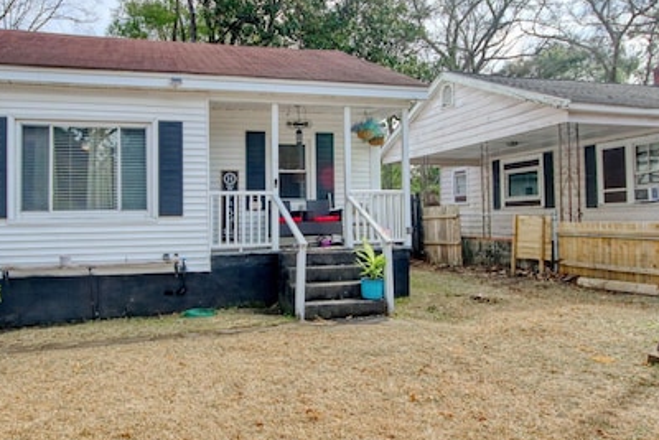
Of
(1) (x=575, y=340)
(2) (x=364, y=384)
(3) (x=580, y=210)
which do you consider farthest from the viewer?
(3) (x=580, y=210)

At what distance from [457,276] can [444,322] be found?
5058 millimetres

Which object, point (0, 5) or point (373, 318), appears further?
point (0, 5)

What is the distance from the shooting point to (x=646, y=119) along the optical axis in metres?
10.3

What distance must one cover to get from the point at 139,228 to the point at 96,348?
2185 mm

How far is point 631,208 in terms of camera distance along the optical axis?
11.7 meters

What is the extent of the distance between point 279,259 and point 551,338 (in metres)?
3.96

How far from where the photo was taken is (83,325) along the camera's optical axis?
23.4ft

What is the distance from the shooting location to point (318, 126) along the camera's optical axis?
10.3m

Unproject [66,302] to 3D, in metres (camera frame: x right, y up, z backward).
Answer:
(-3.66, -1.15, -7.32)

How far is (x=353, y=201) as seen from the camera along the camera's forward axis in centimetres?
820

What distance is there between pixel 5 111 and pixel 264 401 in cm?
571

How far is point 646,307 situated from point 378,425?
19.6 ft

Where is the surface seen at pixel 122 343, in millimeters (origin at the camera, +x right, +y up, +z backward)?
(-2360, -1409, -6002)

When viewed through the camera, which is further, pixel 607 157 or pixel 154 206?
pixel 607 157

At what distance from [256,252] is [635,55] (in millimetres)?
25280

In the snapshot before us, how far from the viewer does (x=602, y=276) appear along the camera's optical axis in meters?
9.57

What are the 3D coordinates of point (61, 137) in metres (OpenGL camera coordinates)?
(-3.77, 1.16, -7.34)

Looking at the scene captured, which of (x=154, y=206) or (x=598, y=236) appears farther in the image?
(x=598, y=236)

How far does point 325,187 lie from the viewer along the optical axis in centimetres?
1029

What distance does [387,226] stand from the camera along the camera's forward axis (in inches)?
341

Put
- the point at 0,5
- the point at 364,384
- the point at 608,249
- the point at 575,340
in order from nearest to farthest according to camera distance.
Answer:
the point at 364,384 < the point at 575,340 < the point at 608,249 < the point at 0,5

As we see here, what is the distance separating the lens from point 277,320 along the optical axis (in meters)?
6.99
